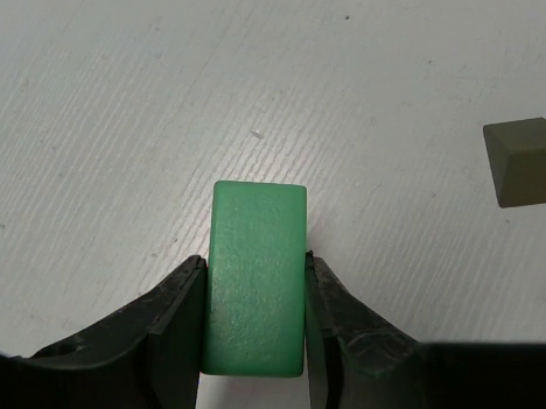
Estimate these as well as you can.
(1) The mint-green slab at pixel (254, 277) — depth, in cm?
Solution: Around 13.4 centimetres
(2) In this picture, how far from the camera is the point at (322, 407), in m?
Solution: Around 0.090 metres
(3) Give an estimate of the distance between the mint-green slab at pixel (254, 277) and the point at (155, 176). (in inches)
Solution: Around 4.0 inches
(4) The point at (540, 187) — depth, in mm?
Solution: Around 200 millimetres
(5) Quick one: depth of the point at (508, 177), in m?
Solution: Around 0.197 metres
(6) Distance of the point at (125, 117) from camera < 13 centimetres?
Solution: Nope
